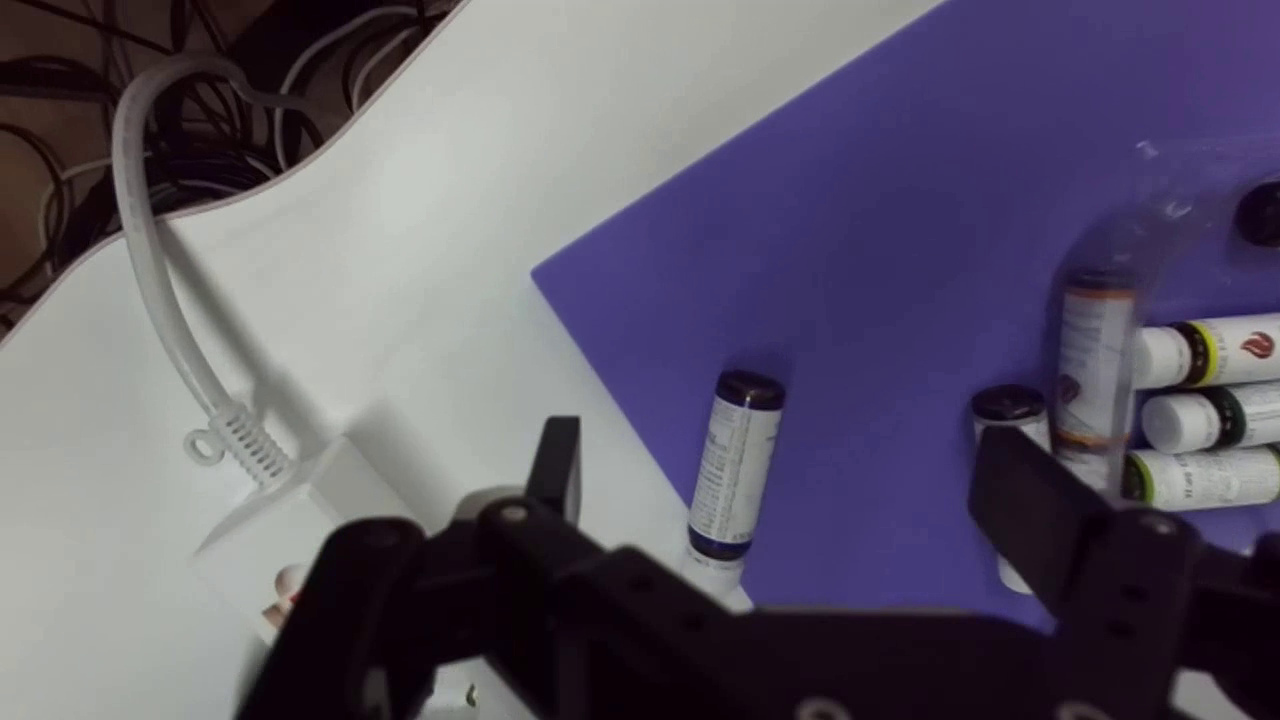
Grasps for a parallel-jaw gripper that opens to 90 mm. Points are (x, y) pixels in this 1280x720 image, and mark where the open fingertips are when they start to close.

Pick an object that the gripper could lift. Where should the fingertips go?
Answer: [[665, 469], [784, 483]]

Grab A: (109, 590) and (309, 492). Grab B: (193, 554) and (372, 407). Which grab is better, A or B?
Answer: B

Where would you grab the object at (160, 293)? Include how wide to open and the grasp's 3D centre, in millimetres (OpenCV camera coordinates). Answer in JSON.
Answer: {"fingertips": [[171, 450], [277, 370]], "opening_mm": 46, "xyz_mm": [-140, 16, 245]}

